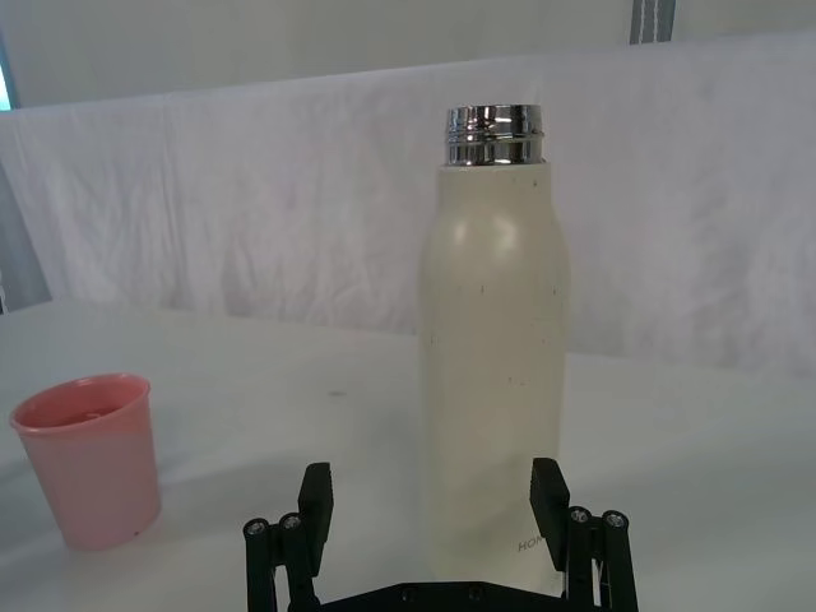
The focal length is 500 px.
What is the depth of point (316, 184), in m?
0.659
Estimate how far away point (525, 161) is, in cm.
20.1
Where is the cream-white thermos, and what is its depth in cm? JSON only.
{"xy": [494, 357], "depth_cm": 20.7}
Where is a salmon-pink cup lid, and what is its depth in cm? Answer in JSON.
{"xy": [87, 457], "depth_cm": 25.8}
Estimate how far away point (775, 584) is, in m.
0.244
